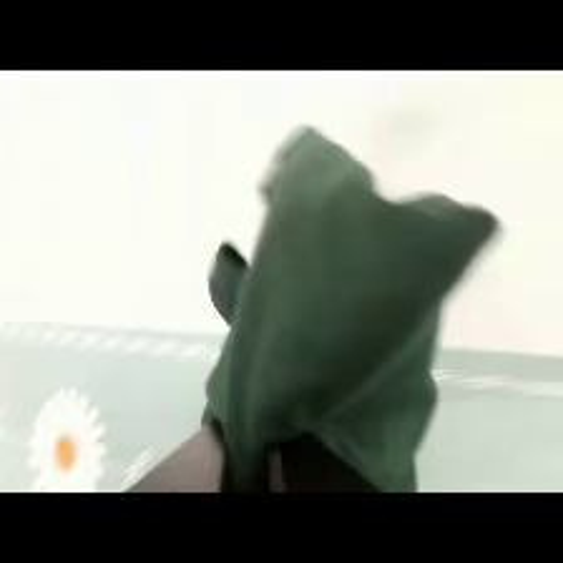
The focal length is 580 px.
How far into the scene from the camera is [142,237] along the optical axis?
528 millimetres

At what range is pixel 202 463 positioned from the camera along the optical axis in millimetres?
150

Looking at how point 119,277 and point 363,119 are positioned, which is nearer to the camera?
point 363,119

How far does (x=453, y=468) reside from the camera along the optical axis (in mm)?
358

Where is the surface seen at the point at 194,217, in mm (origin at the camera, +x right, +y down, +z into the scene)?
(-42, -82, 486)

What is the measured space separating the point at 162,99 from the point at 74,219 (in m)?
0.161

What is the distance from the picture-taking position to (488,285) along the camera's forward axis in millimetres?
344

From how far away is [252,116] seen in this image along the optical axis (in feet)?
1.463

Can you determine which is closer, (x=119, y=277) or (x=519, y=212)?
(x=519, y=212)

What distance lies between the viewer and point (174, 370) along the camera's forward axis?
0.502 metres

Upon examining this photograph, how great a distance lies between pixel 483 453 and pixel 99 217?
0.403 meters

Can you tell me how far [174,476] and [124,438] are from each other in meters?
0.417

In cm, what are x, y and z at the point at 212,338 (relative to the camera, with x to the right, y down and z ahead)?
(-2.6, 2.0, 47.6)

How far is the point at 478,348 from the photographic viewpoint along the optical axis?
0.349m

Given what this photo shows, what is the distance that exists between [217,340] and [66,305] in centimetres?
21.0

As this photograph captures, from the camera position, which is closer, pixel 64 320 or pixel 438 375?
pixel 438 375

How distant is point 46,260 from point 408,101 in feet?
1.364

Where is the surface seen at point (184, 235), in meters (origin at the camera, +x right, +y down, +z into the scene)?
(-0.051, -0.068, 0.494)

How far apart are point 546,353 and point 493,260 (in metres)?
0.061

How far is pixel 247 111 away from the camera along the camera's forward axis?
450 millimetres

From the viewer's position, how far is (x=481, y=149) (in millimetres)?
344
